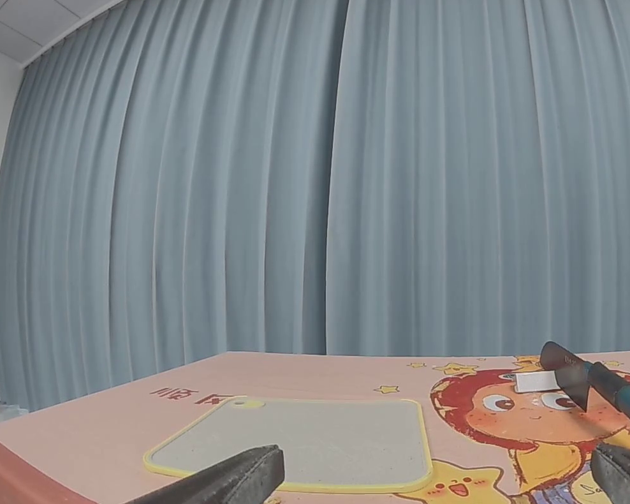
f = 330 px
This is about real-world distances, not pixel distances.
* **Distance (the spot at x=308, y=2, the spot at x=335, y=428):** 1791 mm
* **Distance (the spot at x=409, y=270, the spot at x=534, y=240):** 465 mm
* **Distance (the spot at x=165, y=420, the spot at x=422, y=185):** 1065 mm
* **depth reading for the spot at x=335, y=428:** 328 mm
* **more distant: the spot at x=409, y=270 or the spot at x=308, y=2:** The spot at x=308, y=2
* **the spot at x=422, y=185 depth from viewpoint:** 1154 mm
